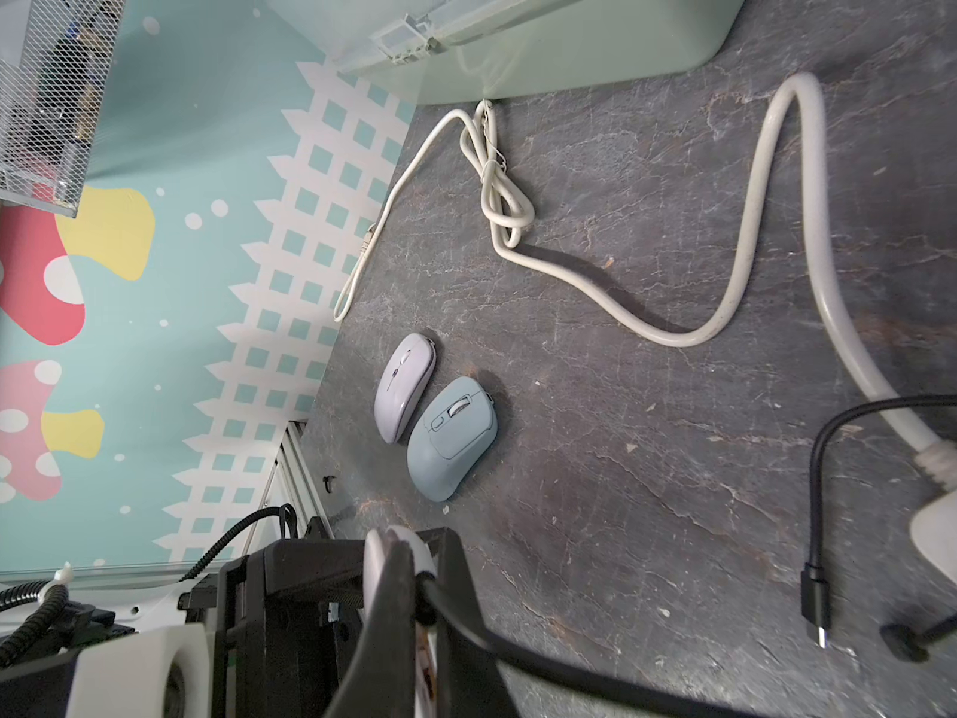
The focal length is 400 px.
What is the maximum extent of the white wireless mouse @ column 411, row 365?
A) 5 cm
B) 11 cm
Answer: B) 11 cm
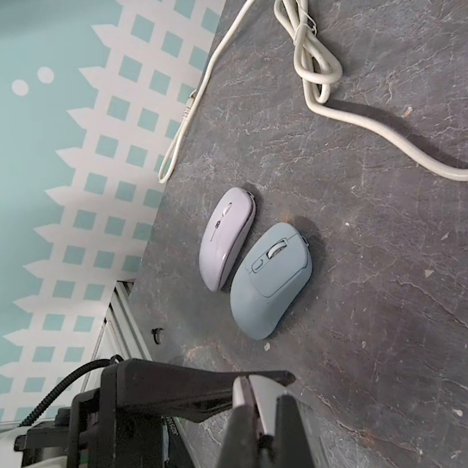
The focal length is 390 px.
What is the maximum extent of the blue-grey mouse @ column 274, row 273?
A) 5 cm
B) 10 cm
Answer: B) 10 cm
